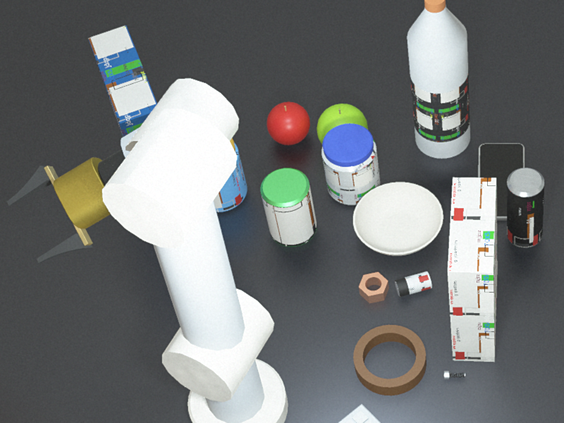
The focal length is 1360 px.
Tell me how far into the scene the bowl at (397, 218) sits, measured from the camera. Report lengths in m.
Approximately 2.09 meters.
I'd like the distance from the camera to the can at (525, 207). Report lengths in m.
Approximately 1.95 meters.
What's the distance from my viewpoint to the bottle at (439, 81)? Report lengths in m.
Approximately 2.02 meters.
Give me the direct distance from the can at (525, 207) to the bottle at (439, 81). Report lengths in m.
Approximately 0.23 meters.
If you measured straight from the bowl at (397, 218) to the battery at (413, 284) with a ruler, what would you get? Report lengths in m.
Approximately 0.14 meters.
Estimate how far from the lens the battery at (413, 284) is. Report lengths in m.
Approximately 1.99 meters.
